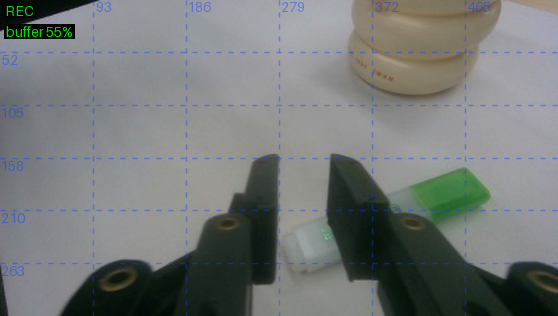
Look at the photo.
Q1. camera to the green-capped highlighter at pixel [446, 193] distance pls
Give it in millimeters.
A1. Close to 162 millimeters.

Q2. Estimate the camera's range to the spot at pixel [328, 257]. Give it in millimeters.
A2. About 147 millimeters.

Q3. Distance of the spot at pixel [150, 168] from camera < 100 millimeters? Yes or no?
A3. no

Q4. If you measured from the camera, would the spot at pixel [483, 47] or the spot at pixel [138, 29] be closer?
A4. It looks like the spot at pixel [483, 47] is nearer.

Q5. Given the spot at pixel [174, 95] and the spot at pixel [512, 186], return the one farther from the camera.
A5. I think the spot at pixel [174, 95].

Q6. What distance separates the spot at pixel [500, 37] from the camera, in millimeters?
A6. Roughly 274 millimeters from the viewpoint.

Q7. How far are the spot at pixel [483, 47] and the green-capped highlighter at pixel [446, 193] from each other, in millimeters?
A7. roughly 191 millimeters

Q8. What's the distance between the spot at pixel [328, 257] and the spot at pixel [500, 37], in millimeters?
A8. That's roughly 283 millimeters.

